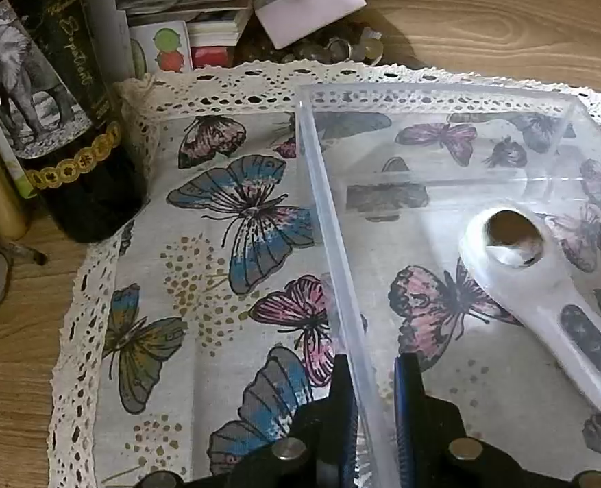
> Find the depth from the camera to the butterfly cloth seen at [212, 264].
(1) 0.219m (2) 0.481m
(1)
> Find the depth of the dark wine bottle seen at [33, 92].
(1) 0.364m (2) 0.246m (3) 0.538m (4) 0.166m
(4)
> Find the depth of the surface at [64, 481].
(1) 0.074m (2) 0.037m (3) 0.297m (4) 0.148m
(4)
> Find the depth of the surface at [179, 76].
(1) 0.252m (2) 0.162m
(1)
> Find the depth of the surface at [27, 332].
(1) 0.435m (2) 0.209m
(2)
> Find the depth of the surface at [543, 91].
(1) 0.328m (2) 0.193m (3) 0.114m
(2)
